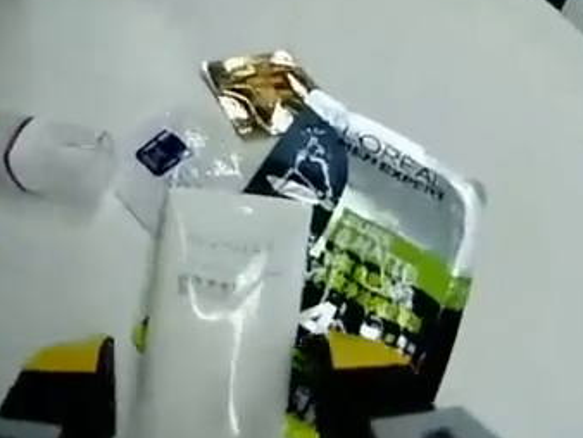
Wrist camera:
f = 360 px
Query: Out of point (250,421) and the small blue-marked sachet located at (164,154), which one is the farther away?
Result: small blue-marked sachet located at (164,154)
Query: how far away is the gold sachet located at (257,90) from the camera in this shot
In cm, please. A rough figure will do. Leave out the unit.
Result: 20
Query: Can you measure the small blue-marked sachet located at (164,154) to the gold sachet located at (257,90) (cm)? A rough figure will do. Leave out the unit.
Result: 7
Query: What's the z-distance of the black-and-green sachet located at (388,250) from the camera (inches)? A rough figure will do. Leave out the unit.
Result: 6
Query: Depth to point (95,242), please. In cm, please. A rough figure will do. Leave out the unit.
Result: 13
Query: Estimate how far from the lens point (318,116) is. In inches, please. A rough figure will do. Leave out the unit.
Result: 8
